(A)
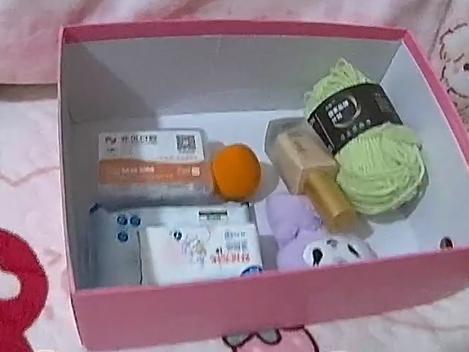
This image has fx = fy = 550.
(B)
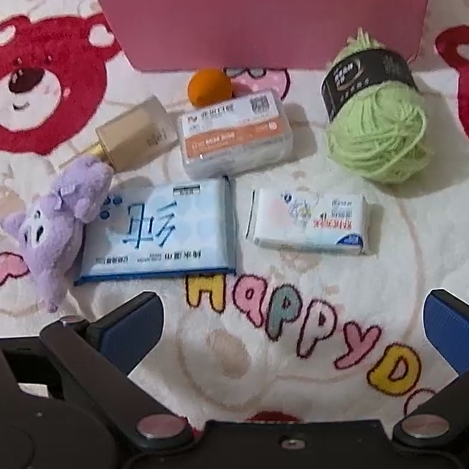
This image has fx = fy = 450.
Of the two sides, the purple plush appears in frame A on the right.
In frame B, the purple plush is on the left.
